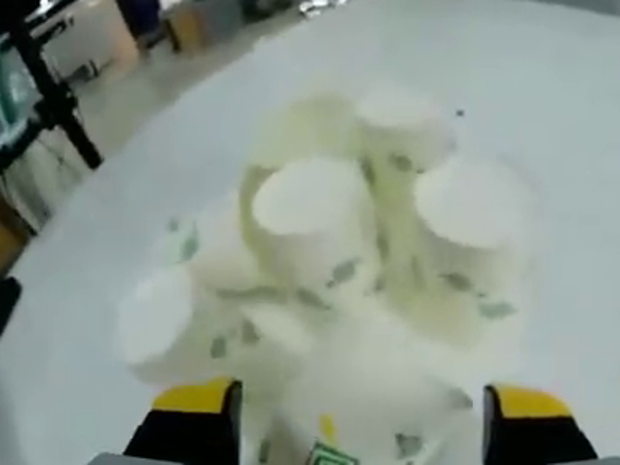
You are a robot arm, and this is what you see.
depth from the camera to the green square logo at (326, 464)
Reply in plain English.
Roughly 9.7 cm from the viewpoint.
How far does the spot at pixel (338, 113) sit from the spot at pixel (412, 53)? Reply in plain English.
That's roughly 31.9 cm.
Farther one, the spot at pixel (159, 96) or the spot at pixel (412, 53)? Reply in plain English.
The spot at pixel (159, 96) is more distant.
